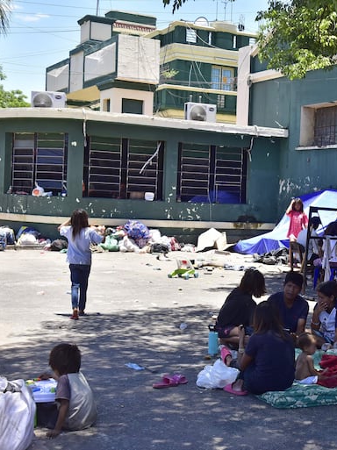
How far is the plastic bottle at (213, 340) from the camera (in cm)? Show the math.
Endpoints: (213, 324), (213, 356)
Actual span ≈ 37.9 cm
Span in the image = 356 - 324 = 32 px
Focal length ≈ 690 px
Depth = focal length * actual span / span in the image = 690 * 37.9 / 32 = 817.2 cm
